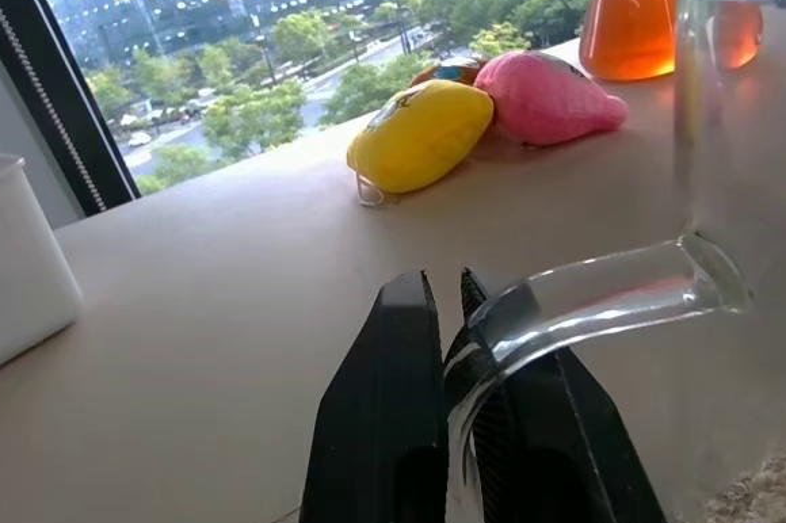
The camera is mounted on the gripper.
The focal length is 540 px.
Operator: What is the maximum extent of the pink toy? No need to be exact.
Robot: 84 millimetres.
Operator: How broad is the pink toy? No need to be exact.
Robot: I'd say 56 millimetres.
